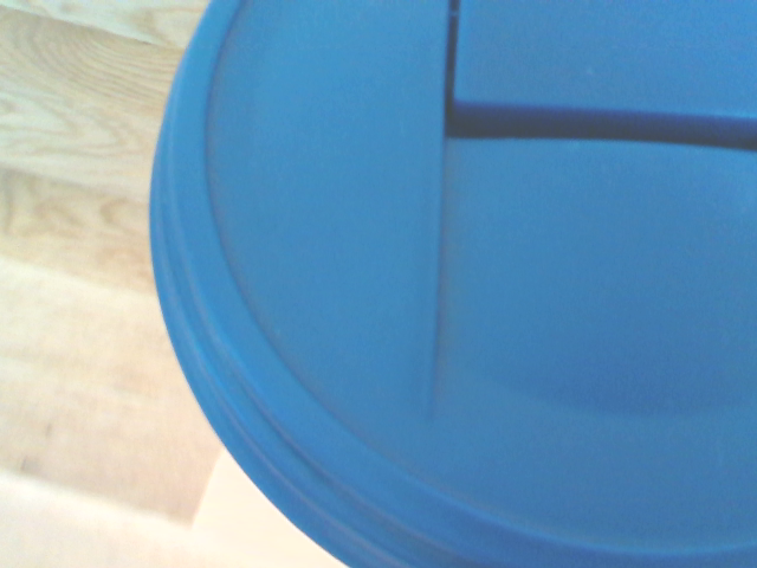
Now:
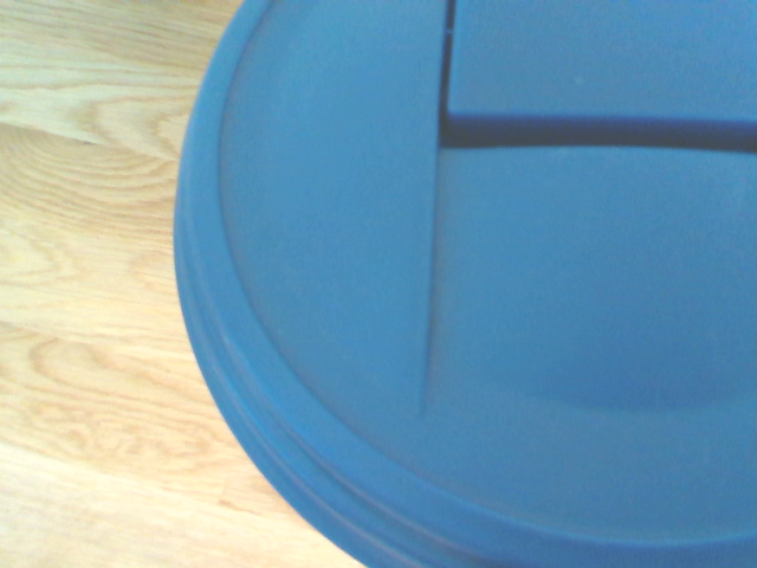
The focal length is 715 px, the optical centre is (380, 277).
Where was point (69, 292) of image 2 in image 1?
[133, 163]
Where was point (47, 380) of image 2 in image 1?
[117, 232]
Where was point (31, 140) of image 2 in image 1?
[94, 38]
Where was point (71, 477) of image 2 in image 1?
[140, 309]
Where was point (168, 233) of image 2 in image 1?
hidden
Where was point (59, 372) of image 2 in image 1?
[127, 226]
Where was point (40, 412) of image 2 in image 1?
[111, 257]
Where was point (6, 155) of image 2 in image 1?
[72, 49]
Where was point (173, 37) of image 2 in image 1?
out of view
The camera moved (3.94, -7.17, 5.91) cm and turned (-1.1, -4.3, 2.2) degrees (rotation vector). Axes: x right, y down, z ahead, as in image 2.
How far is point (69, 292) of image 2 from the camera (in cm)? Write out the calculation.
Match in image 1: (133, 163)
Lens distortion: small
Without the rotation = (133, 163) rotated by (1.1, 4.3, -2.2) degrees = (187, 160)
Disparity in y = 160 - 292 = -132 px
Pixels from centre = 160 - 277 = -117 px
Depth = (focal length × move down - pixels from centre × move ahead) / disparity = (715 × (-7.17) - (-117) × 5.91) / (-132) = (-5126.55 - (-691.47)) / (-132) = -4435.08 / (-132) = 33.6 cm
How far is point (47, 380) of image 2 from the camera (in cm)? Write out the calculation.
Match in image 1: (117, 232)
Lens distortion: small
Without the rotation = (117, 232) rotated by (1.1, 4.3, -2.2) degrees = (174, 228)
Disparity in y = 228 - 380 = -152 px
Pixels from centre = 228 - 277 = -49 px
Depth = (focal length × move down - pixels from centre × move ahead) / disparity = (715 × (-7.17) - (-49) × 5.91) / (-152) = (-5126.55 - (-289.59)) / (-152) = -4836.96 / (-152) = 31.8 cm
